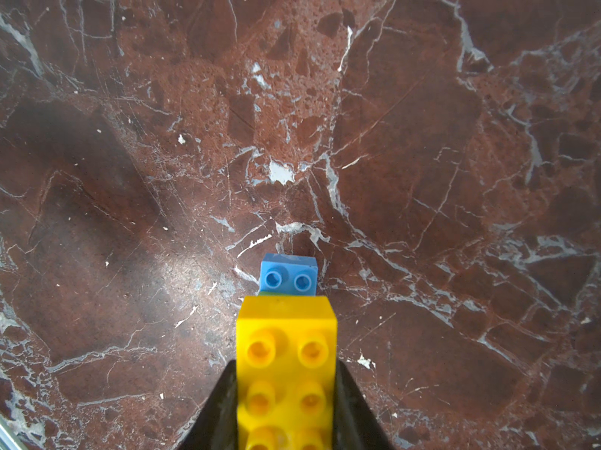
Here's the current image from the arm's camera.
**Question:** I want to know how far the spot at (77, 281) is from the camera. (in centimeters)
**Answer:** about 20.0 cm

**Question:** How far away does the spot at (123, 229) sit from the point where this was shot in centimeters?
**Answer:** about 19.5 cm

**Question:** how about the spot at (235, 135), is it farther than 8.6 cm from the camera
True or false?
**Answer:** true

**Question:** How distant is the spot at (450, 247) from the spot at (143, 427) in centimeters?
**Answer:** about 29.8 cm

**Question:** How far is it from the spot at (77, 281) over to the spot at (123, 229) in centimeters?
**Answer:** about 6.1 cm

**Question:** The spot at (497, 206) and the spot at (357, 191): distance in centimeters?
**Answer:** about 10.1 cm

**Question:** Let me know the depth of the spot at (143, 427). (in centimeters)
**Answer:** about 21.8 cm

